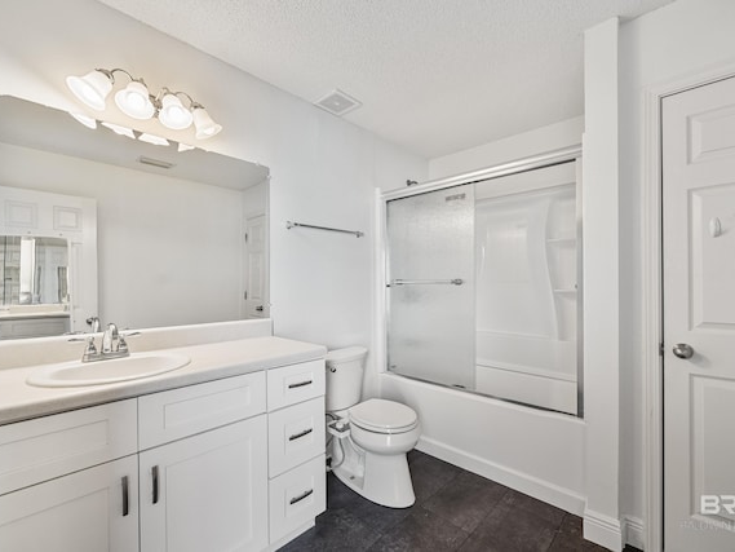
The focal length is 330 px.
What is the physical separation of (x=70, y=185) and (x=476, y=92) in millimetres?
2158

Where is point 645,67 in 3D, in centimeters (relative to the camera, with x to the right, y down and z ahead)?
(124, -93, 144)

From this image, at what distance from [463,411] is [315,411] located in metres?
1.02

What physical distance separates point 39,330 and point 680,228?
103 inches

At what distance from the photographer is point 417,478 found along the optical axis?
6.43 feet

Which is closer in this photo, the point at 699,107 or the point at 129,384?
the point at 129,384

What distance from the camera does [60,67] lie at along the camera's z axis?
4.39 ft

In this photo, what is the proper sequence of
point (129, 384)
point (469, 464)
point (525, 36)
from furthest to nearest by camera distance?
point (469, 464) → point (525, 36) → point (129, 384)

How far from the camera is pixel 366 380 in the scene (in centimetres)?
249

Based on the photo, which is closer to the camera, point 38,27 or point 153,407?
point 153,407

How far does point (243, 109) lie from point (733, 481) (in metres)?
2.81

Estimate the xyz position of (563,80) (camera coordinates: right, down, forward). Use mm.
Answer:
(1159, -1148, 1911)

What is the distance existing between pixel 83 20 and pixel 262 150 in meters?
0.85

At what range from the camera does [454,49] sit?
65.5 inches

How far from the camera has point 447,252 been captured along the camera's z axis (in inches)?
93.5

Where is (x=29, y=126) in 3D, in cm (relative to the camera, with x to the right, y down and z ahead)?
(-130, -58, 129)

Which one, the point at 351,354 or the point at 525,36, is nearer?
the point at 525,36

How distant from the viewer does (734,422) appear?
125 cm

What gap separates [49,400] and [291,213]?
4.63ft

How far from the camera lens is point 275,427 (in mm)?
1397

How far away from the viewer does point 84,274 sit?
4.56ft

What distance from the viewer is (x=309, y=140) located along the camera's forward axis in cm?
215

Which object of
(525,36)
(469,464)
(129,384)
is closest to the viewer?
(129,384)
